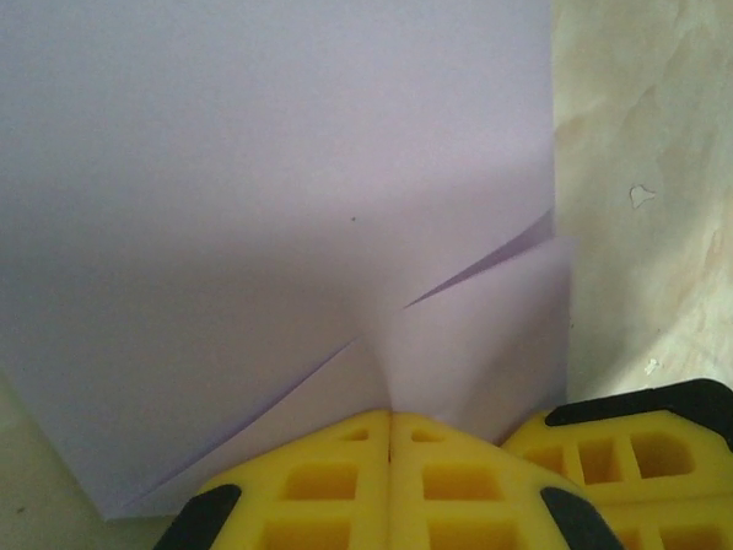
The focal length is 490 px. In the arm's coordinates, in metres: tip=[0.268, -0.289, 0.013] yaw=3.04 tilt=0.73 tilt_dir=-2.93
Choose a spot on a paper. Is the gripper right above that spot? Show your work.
Paper: at (258, 154)
Where the gripper would land: (385, 433)
Offset right in the image ≈ -0.024 m
Offset up in the image ≈ 0.054 m
Image right, in the arm's axes = (cos(yaw), sin(yaw)) = (cos(3.04), sin(3.04)) = (-0.995, 0.101)
Image up, in the arm's axes = (-sin(yaw), cos(yaw)) = (-0.101, -0.995)
Move = offset right * image right + offset up * image up = -0.024 * (-0.995, 0.101) + 0.054 * (-0.101, -0.995) = (0.018, -0.056) m
Target = tip + move = (0.268, -0.289) + (0.018, -0.056) = (0.286, -0.345) m
Length of the move = sqrt(0.018^2 + (-0.056)^2) = 0.059 m
Lined up (within 0.02 m)? 0.059 >= 0.02, so no
